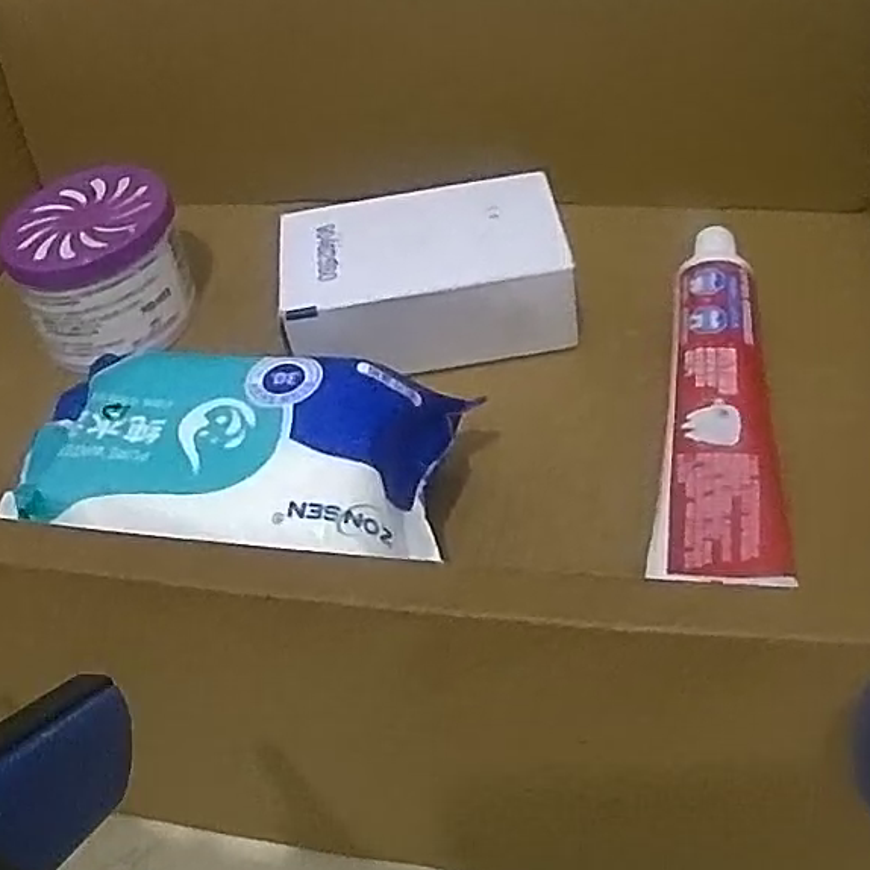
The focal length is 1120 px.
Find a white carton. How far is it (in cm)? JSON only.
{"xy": [432, 279], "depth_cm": 34.0}
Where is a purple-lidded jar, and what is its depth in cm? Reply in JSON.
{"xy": [88, 252], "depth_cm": 34.1}
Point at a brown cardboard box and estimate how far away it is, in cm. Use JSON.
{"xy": [525, 710], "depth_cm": 17.9}
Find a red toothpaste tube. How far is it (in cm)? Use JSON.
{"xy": [719, 513], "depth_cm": 28.9}
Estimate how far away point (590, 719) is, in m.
0.18
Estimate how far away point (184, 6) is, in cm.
36.5
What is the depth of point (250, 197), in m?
0.42
